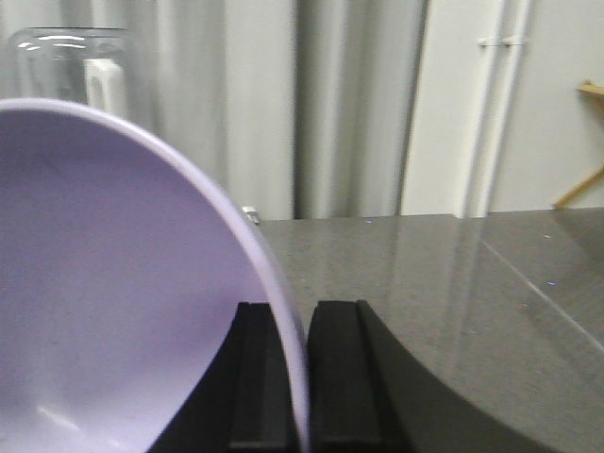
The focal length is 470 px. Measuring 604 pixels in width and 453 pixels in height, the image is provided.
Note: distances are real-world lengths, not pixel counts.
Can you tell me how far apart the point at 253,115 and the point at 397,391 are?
86.3 centimetres

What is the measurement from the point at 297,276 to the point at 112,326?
0.603 meters

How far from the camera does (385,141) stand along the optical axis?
37.57 inches

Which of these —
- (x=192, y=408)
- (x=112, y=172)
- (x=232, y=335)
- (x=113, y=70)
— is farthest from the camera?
(x=113, y=70)

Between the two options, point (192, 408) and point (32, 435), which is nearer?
point (192, 408)

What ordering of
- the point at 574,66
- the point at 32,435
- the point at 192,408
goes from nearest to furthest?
the point at 192,408 < the point at 32,435 < the point at 574,66

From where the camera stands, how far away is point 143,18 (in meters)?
0.842

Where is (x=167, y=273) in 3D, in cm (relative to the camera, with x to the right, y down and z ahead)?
(-4.2, 1.9, 14.7)

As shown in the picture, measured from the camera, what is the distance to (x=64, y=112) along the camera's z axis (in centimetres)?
10.6

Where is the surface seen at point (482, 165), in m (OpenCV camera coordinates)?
(0.371, -0.097, 0.966)

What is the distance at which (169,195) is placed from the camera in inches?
5.20

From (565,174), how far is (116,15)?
0.947 meters

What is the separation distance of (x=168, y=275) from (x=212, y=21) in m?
0.798

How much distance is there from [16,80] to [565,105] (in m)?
0.999

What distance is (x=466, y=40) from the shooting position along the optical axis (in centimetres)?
87.1

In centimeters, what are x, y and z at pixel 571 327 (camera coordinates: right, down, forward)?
(36.6, 15.6, 64.2)

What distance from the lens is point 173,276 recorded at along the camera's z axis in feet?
0.483

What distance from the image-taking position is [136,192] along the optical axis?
0.134 metres

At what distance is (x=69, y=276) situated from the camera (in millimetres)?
152

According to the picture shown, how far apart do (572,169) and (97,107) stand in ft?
3.093

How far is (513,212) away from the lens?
3.360 feet

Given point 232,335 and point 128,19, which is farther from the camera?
point 128,19

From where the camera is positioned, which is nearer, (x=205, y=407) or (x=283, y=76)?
(x=205, y=407)
